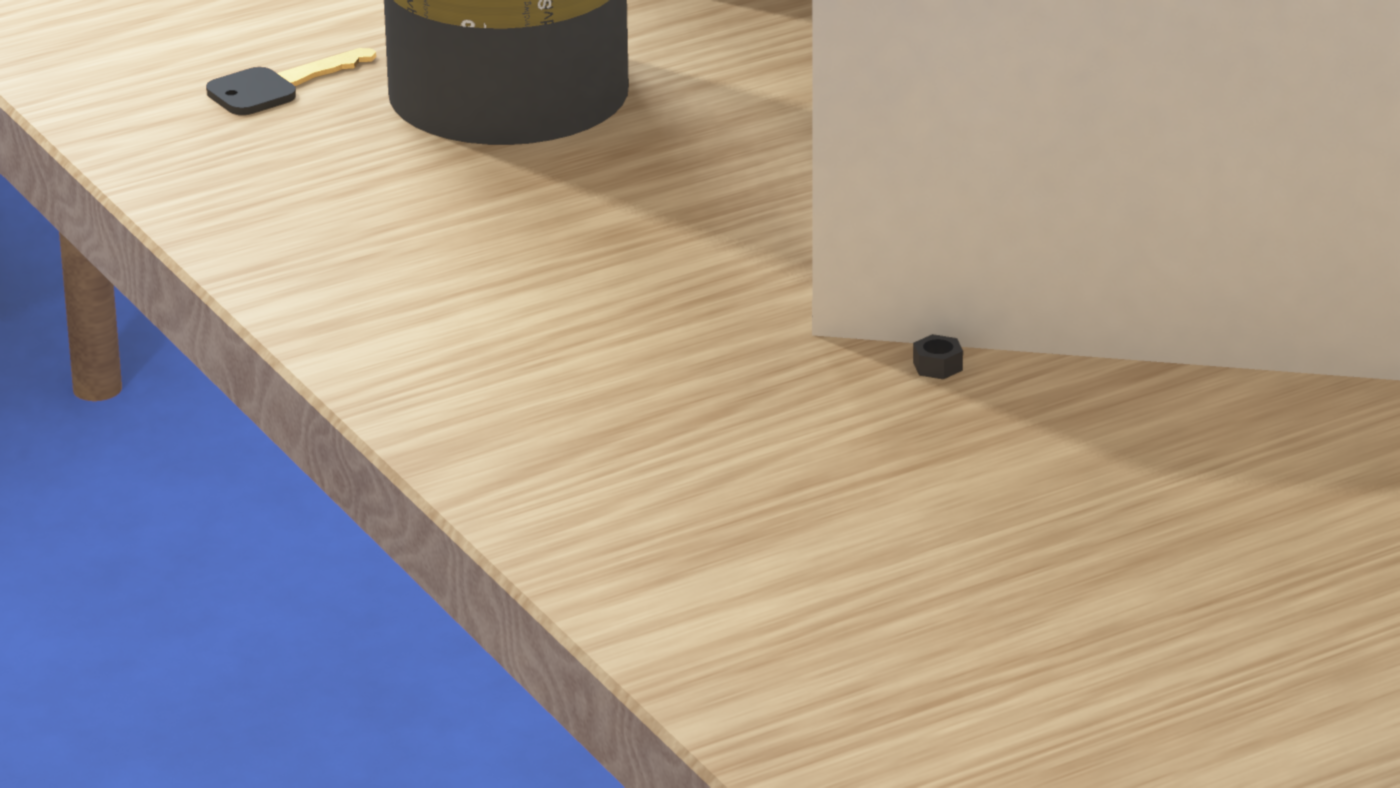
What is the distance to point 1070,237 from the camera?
1350 mm

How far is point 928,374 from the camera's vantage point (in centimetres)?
135.8

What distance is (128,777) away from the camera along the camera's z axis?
241.2cm

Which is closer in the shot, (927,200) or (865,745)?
(865,745)

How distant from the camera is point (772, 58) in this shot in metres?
1.536

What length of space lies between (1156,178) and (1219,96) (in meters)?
0.031

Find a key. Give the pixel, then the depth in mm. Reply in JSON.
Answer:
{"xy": [275, 86], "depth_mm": 1515}

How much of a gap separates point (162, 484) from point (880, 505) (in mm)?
1400

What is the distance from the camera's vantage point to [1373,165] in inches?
52.08

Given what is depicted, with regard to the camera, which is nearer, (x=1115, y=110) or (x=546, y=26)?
(x=1115, y=110)

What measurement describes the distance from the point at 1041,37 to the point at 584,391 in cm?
16.3

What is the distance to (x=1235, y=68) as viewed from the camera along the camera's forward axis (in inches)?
51.78

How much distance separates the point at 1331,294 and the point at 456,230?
26.7cm

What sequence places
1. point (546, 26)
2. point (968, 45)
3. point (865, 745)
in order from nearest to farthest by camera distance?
point (865, 745) → point (968, 45) → point (546, 26)

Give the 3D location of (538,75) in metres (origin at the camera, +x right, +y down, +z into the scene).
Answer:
(-0.050, -0.098, 1.475)

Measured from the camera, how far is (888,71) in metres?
1.334

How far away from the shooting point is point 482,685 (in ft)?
8.139

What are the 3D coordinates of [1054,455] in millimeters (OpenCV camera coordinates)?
(97, 17, 1321)
